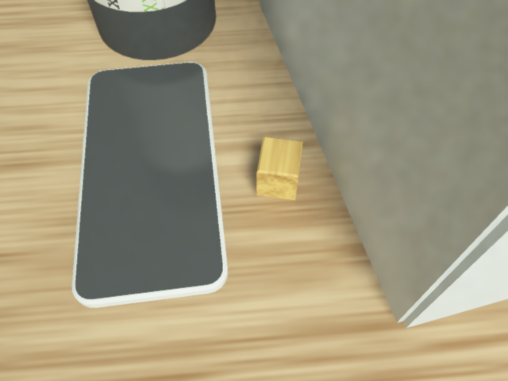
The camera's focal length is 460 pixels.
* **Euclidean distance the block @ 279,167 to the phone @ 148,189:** 7.4 centimetres
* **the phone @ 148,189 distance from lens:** 25.7 centimetres
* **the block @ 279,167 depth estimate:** 24.3 centimetres
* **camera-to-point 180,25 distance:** 30.5 centimetres
